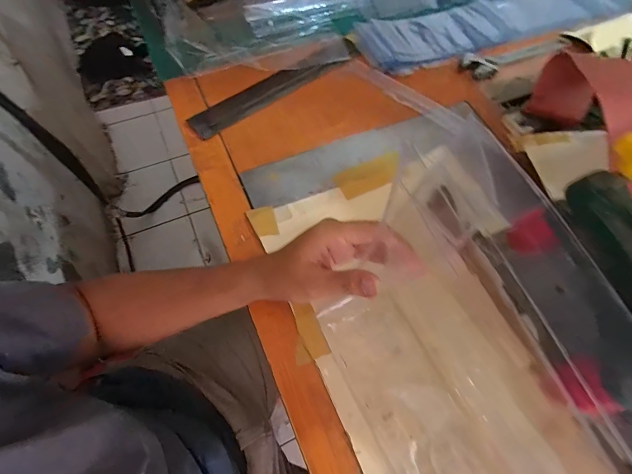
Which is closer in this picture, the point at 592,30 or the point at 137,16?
the point at 592,30

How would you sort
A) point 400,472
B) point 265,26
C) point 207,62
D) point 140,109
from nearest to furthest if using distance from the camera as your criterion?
point 400,472, point 207,62, point 265,26, point 140,109

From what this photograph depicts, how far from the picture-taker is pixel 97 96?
5.463 feet

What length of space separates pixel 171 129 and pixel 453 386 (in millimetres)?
1806

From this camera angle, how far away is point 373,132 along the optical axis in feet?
1.616

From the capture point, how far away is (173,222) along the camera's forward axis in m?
1.372

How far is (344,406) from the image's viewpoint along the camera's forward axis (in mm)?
336

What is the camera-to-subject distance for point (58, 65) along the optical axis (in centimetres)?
122.6

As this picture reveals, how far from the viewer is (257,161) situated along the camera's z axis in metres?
0.494

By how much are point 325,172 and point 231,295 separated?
22.4 centimetres

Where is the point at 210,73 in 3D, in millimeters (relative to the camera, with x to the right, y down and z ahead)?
(-172, -266, 533)

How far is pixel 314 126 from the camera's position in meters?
0.523

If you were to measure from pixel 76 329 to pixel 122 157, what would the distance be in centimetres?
171.7

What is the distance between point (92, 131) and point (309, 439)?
5.398 ft

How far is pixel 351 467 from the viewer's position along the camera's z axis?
31.6 centimetres

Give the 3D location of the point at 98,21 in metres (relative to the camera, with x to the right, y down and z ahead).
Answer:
(-1.262, -1.249, 1.895)

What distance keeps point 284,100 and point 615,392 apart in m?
0.514

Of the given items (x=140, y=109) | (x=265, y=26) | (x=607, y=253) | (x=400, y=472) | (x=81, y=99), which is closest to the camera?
(x=607, y=253)

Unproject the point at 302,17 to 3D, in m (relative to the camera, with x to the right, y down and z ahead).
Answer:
(-0.025, -0.412, 0.613)

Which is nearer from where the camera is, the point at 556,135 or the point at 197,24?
the point at 556,135

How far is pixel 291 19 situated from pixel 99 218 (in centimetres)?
95.8

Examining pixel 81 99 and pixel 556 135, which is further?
pixel 81 99

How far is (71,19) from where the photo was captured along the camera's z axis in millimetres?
1874
